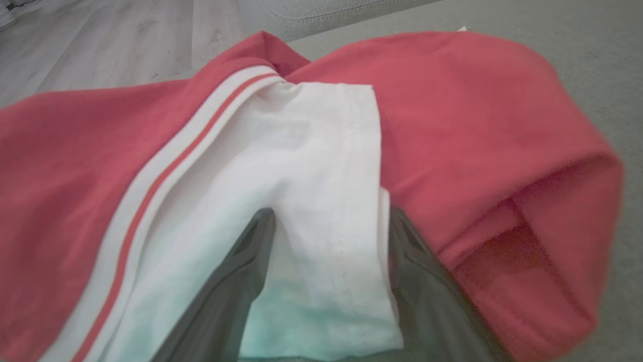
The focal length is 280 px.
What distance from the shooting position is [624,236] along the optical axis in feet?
0.35

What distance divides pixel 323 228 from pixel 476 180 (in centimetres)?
5.5

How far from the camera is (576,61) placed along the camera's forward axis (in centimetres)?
17.9

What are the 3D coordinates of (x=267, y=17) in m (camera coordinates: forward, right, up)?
(0.479, -0.091, 0.275)

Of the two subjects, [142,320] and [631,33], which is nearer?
[142,320]

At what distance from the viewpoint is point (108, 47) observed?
141.6cm

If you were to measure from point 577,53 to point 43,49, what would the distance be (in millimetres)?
2360

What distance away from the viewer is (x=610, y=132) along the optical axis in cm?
13.7

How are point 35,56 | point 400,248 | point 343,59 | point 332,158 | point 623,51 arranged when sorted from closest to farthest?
1. point 400,248
2. point 332,158
3. point 343,59
4. point 623,51
5. point 35,56

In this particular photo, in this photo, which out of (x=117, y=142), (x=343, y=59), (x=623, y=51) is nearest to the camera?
(x=117, y=142)

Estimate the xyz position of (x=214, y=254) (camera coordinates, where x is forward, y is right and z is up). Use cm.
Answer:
(9.9, -3.8, -2.6)

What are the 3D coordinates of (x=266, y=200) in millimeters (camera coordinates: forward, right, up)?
(105, -20, -7)

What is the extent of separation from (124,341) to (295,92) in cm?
12.1

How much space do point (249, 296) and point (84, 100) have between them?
130 mm

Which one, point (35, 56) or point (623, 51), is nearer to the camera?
point (623, 51)

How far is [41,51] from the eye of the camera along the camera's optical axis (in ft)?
5.13

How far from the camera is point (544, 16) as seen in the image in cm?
22.8

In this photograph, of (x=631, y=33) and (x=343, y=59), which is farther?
(x=631, y=33)

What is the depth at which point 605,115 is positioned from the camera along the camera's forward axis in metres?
0.14

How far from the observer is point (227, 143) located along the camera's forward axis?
12.3cm

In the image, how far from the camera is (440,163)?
4.20 inches

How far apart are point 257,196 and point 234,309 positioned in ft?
0.15

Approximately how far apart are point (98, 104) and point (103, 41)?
6.022ft
